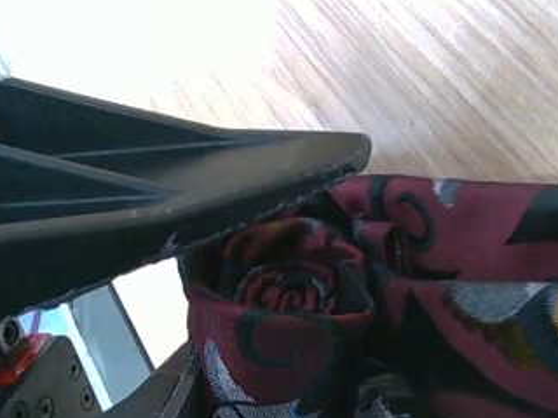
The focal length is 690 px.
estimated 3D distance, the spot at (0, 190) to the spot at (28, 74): 34.2cm
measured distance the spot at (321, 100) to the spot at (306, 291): 5.4cm
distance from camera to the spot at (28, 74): 42.9cm
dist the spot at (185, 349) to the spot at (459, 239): 5.6cm
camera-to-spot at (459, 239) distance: 11.5cm
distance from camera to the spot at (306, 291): 12.4cm
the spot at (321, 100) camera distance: 16.0cm
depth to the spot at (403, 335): 11.6cm
